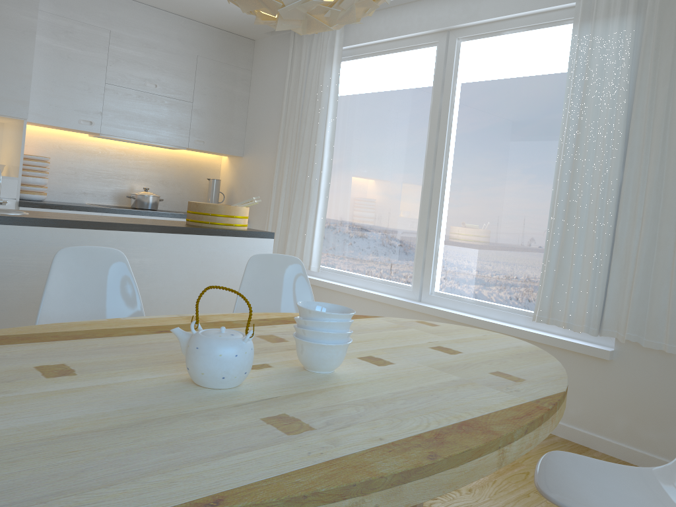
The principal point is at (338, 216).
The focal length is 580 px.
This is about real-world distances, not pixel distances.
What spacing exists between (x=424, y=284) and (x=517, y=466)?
4.98ft

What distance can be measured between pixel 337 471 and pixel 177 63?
487 cm

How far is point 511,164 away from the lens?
3.71m

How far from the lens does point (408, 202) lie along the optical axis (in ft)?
14.1

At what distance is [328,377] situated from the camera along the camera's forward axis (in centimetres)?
141

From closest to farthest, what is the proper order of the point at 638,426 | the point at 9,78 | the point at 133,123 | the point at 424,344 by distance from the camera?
the point at 424,344 → the point at 638,426 → the point at 9,78 → the point at 133,123

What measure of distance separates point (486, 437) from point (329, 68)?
13.4ft

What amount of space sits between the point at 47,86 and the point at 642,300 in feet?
14.2

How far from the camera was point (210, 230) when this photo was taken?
330cm

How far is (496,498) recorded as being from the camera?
96.0 inches

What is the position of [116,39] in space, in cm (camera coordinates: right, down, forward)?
(-183, -147, 484)

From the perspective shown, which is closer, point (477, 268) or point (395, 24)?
point (477, 268)

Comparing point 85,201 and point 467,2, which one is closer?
point 467,2

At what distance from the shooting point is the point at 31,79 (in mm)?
4246

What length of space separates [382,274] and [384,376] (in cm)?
298

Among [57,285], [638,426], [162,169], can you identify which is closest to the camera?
[57,285]

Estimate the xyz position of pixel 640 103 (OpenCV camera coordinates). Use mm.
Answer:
(1552, -579, 3003)

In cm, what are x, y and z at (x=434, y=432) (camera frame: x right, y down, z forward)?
(18, 41, 112)

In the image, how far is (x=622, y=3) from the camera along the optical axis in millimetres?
3106

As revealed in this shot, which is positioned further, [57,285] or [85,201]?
[85,201]

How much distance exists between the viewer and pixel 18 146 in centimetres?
431

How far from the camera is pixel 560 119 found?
11.4 ft

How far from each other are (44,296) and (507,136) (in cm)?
283
